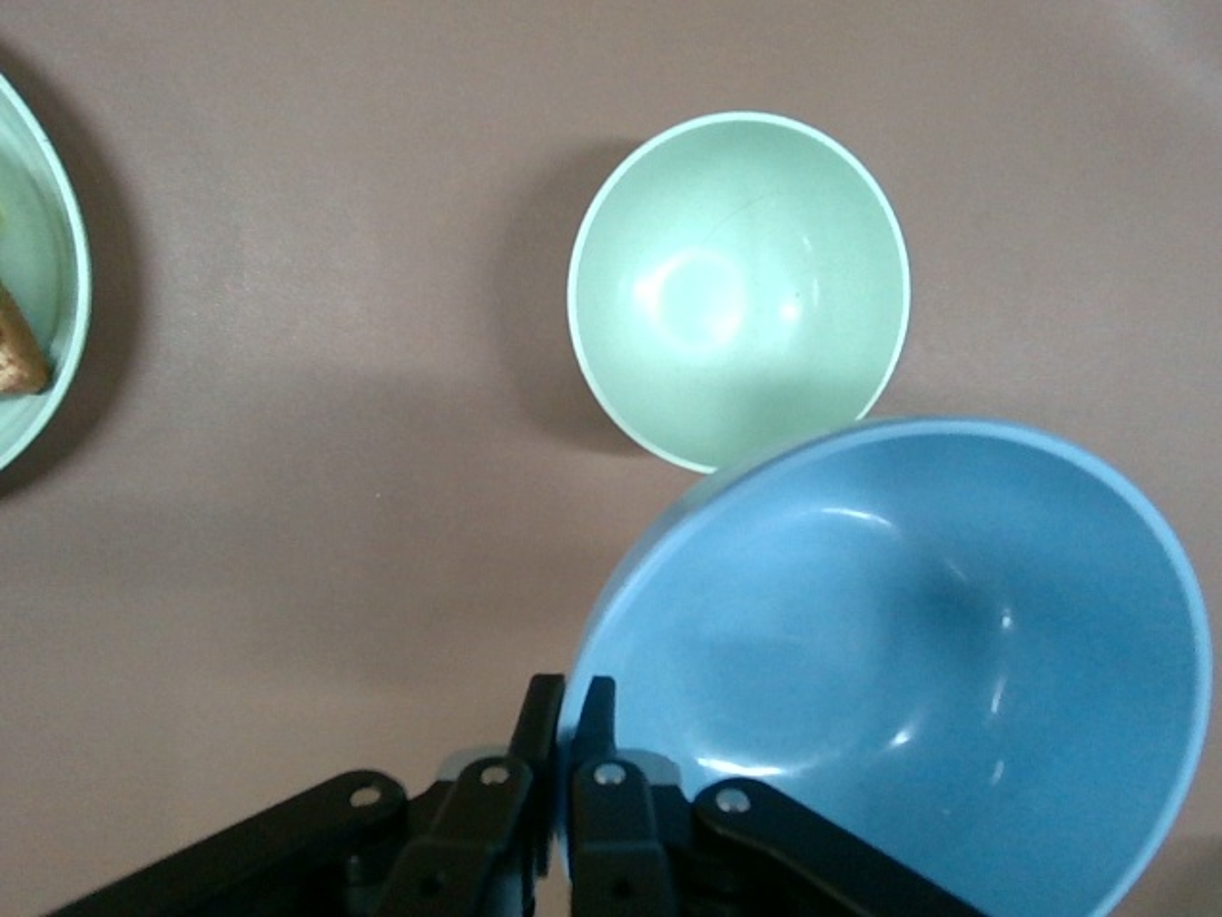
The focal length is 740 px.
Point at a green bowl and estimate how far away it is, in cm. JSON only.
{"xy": [739, 291], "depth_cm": 32.7}
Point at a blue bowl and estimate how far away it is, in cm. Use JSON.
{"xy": [923, 625], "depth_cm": 19.3}
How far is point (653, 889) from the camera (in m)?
0.086
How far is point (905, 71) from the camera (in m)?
0.332
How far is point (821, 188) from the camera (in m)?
0.291
